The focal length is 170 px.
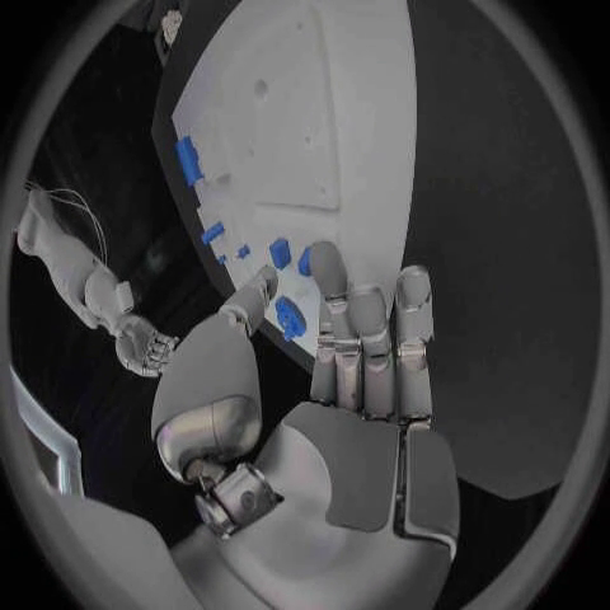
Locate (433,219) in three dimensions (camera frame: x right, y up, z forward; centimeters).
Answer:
(8.3, 4.6, 9.1)

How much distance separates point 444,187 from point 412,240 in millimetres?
39

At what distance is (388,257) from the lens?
114mm

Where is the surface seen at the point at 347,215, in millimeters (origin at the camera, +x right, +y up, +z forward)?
(28, 52, 116)

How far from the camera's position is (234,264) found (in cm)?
31.6

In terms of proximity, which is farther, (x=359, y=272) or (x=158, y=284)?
(x=158, y=284)

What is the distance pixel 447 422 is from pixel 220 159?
1.320ft

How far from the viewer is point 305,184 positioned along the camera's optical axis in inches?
4.67

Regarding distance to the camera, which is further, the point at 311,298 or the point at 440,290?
the point at 311,298

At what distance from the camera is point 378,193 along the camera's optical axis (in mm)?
93

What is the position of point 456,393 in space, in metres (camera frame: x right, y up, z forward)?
(0.171, -0.080, 0.148)

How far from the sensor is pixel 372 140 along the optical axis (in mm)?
75

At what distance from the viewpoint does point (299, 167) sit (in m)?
0.112

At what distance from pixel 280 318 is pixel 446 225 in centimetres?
22.6

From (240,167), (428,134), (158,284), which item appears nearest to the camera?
(428,134)

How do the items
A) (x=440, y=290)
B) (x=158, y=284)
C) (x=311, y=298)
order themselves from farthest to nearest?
1. (x=158, y=284)
2. (x=311, y=298)
3. (x=440, y=290)

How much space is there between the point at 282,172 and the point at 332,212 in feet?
0.160

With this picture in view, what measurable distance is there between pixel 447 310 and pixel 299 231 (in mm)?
141

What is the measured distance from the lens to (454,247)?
90mm

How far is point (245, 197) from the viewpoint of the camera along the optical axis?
0.590 ft

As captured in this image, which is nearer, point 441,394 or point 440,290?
point 440,290

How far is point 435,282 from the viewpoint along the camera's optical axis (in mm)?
113

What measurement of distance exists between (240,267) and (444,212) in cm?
30.3
